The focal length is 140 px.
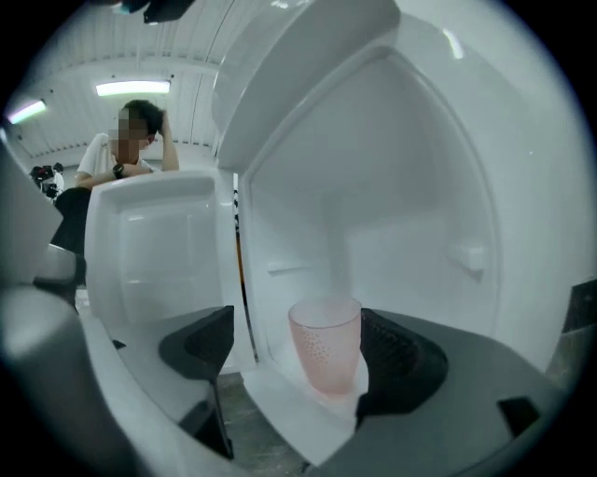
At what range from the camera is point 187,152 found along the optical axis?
7.669 ft

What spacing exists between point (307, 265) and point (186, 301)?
219mm

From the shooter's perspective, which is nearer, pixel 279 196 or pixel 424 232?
pixel 424 232

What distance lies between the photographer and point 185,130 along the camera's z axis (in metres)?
1.990

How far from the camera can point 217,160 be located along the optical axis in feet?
0.601

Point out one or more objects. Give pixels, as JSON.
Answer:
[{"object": "cup", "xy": [325, 353]}]

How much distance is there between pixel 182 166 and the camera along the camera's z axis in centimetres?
226.6

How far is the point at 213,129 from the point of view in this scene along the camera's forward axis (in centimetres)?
221.3

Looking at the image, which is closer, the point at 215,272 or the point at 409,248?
the point at 409,248

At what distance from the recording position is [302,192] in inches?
9.91

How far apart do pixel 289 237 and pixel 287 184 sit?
0.088m

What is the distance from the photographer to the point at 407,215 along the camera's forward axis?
0.163 m

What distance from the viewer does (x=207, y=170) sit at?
19.7cm

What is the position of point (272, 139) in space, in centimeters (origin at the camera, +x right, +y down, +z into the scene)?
(-2.5, -10.8, 13.4)

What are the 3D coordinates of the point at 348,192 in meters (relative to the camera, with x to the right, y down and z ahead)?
(0.091, -0.080, 0.232)

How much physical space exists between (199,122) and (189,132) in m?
0.363

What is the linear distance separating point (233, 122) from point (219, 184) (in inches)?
4.09

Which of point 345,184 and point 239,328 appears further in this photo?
point 345,184
